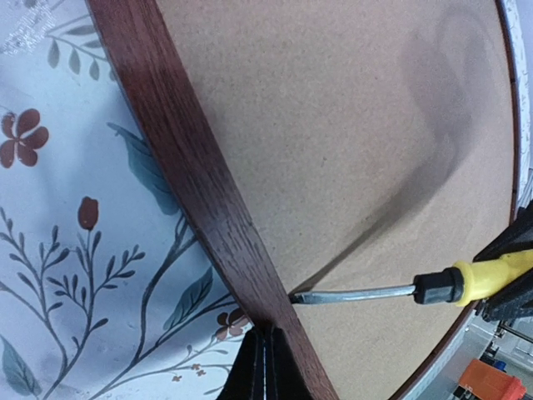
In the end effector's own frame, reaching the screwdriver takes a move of 7.8 cm right, 1.9 cm up and 0.3 cm forward.
